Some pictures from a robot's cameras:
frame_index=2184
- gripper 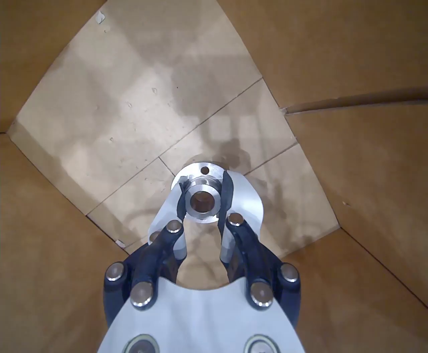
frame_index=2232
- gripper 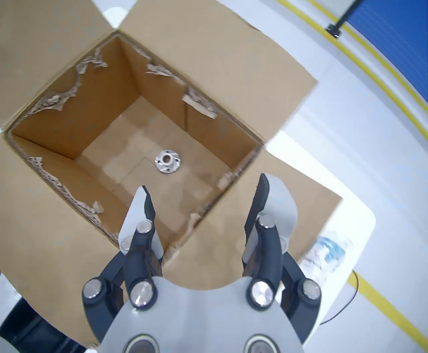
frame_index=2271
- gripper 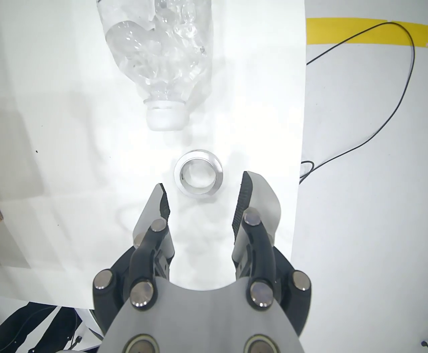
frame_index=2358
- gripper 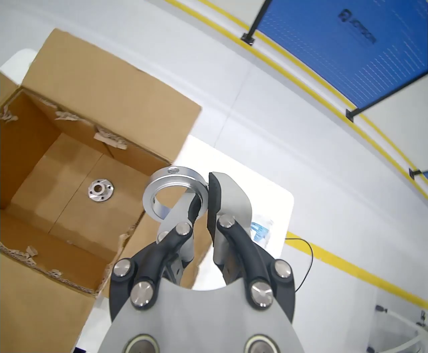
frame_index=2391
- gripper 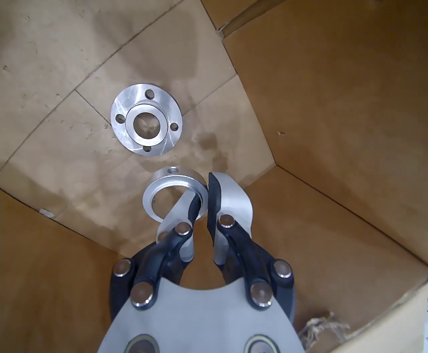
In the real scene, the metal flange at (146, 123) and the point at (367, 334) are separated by 0.21m, point to point.
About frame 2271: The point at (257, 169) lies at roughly 0.17m from the camera.
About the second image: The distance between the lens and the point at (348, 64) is 1.36m.
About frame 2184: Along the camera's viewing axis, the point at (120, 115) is 0.14m out.
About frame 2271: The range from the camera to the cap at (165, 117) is 0.12m.
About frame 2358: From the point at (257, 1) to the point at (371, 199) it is 2.29m.
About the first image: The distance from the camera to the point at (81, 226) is 0.16m.
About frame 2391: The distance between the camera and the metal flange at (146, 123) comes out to 0.13m.
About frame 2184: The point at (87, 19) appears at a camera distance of 0.10m.
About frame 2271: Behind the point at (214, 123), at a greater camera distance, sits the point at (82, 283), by 0.09m.
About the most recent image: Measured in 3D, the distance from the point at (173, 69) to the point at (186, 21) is 0.03m.
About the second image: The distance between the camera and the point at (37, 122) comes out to 0.23m.
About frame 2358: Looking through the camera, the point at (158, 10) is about 1.42m away.
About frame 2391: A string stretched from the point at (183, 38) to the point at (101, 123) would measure 0.09m.
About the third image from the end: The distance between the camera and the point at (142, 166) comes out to 0.18m.
